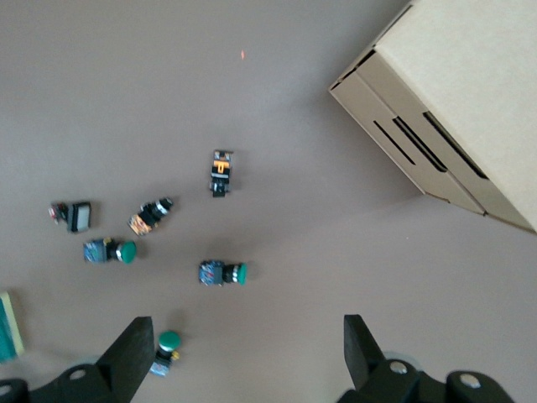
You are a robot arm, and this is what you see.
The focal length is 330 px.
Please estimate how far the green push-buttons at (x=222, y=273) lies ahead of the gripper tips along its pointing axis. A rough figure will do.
38 centimetres
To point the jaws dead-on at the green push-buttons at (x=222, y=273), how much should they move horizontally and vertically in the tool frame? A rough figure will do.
left 7 centimetres and down 11 centimetres
